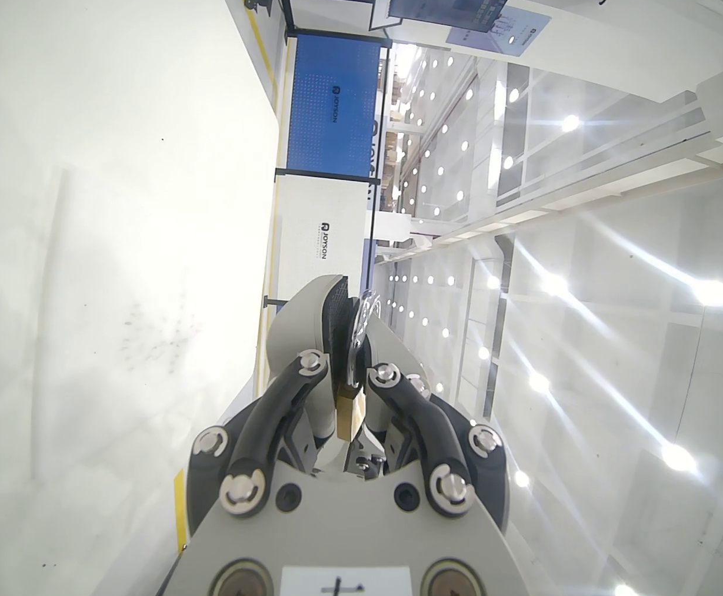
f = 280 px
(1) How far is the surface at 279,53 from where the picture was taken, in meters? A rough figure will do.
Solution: 2.46
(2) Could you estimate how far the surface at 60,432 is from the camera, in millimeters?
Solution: 167
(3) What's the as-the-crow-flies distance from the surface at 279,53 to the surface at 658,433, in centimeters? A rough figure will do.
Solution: 553
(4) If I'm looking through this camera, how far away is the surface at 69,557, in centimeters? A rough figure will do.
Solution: 17
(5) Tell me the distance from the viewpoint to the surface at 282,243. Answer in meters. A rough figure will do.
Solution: 2.93
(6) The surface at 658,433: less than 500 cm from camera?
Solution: Yes
